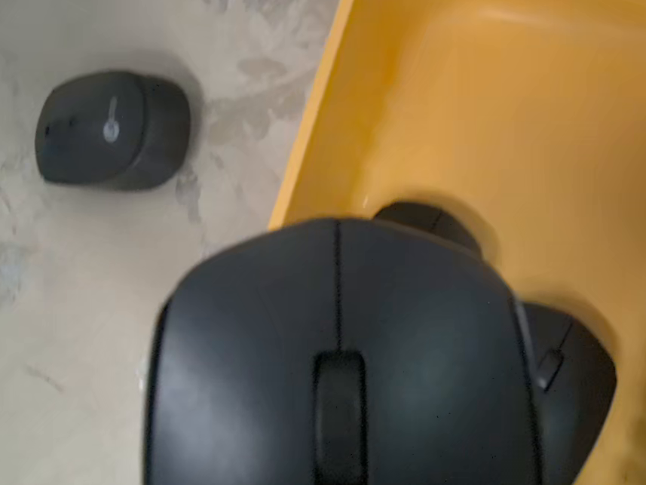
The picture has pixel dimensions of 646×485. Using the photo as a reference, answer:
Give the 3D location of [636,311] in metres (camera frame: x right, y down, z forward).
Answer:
(0.132, 0.027, 0.207)

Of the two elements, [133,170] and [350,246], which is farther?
[133,170]

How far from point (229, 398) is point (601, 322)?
0.634 ft

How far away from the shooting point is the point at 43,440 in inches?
11.46

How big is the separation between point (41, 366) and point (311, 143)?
211 millimetres

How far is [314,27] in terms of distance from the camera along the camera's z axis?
0.278m

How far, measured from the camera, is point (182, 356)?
0.071 m

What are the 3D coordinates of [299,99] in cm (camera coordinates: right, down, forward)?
(-1.2, -7.1, 27.5)

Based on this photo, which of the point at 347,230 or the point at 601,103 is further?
the point at 601,103

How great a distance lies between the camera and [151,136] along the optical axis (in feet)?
0.870

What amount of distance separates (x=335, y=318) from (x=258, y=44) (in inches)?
9.62

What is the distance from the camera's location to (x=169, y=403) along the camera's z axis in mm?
70

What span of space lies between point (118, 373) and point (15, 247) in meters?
0.101

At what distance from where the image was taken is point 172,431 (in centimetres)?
6.9

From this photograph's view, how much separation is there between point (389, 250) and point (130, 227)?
0.250 meters

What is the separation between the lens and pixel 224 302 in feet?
0.237

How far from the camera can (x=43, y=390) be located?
295 mm

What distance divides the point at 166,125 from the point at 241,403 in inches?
8.74

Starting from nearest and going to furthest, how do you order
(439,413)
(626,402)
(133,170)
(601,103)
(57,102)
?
(439,413), (626,402), (601,103), (133,170), (57,102)

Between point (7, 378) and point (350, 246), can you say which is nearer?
point (350, 246)

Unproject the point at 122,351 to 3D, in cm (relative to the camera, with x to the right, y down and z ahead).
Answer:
(-11.0, 5.6, 28.4)

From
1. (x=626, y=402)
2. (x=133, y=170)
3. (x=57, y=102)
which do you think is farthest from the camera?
(x=57, y=102)

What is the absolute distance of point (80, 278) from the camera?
0.978 feet
